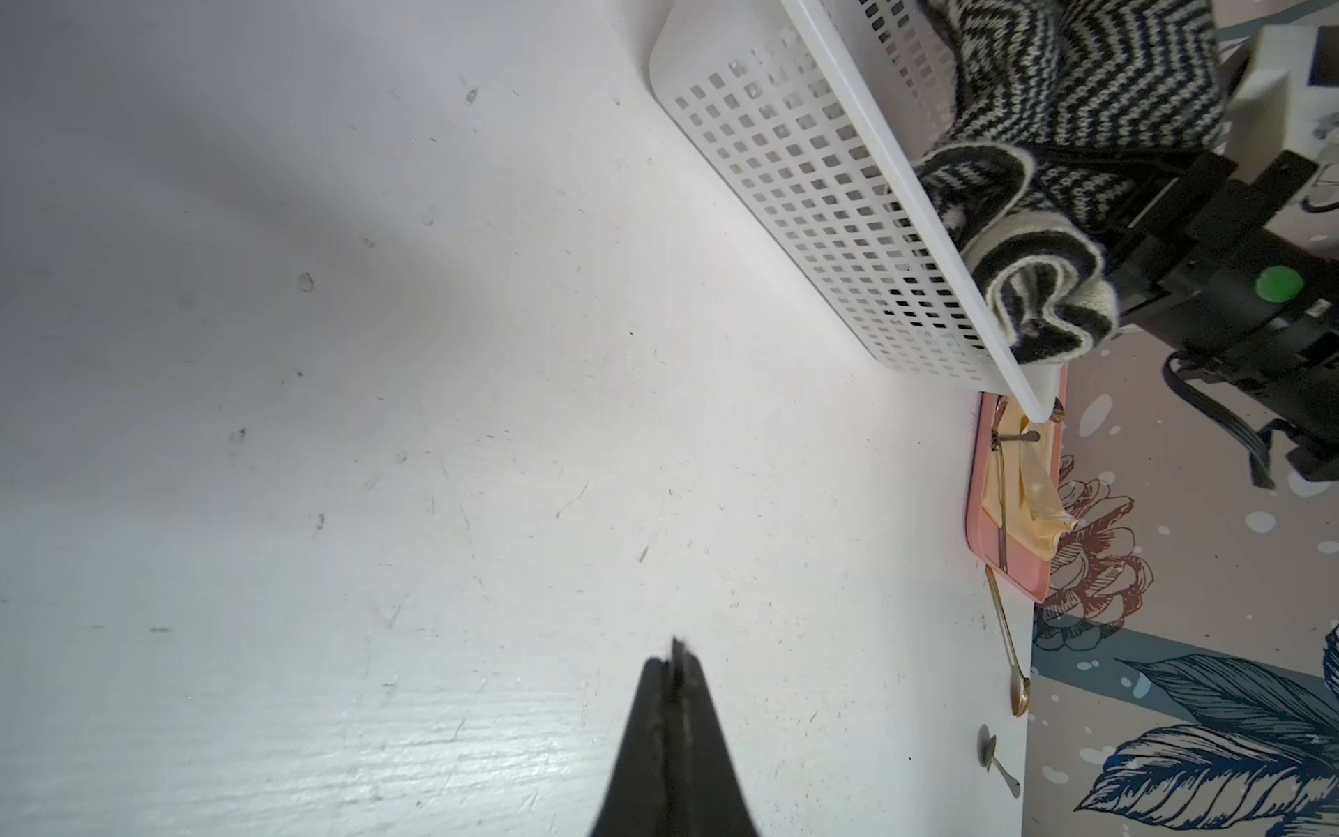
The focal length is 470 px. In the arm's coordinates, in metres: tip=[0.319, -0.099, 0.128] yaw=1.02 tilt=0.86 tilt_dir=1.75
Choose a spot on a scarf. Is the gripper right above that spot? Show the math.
Scarf: pixel (1086, 109)
Going straight down, the gripper lands at: (476, 564)
Gap right in the image ≈ 0.259 m
Gap up in the image ≈ 0.207 m
Image right, in the arm's axes = (cos(yaw), sin(yaw)) = (cos(1.02), sin(1.02)) = (0.523, 0.852)
Image up, in the arm's axes = (-sin(yaw), cos(yaw)) = (-0.852, 0.523)
Move = gap right × image right + gap up × image up = 0.259 × (0.523, 0.852) + 0.207 × (-0.852, 0.523) = (-0.041, 0.329) m
Goal = tip + move = (0.319, -0.099) + (-0.041, 0.329) = (0.278, 0.230) m
Length of the move = √((-0.041)² + 0.329²) = 0.332 m
Lined up (within 0.02 m)? 0.332 ≥ 0.02, so no
